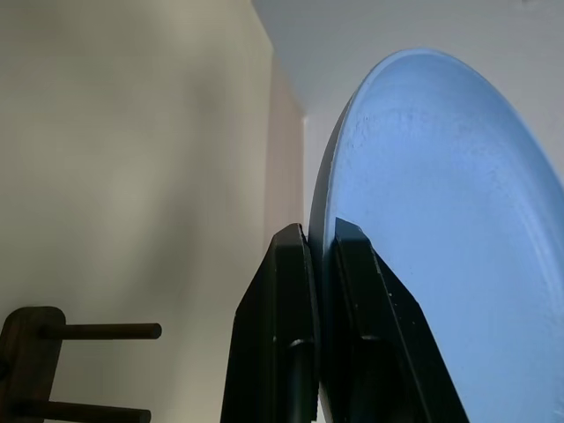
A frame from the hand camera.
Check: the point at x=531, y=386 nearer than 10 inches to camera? yes
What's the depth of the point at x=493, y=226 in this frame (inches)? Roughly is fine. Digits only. 7
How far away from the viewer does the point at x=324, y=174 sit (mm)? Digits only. 88
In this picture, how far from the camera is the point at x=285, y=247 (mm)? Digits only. 76
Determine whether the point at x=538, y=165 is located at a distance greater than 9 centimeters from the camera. yes
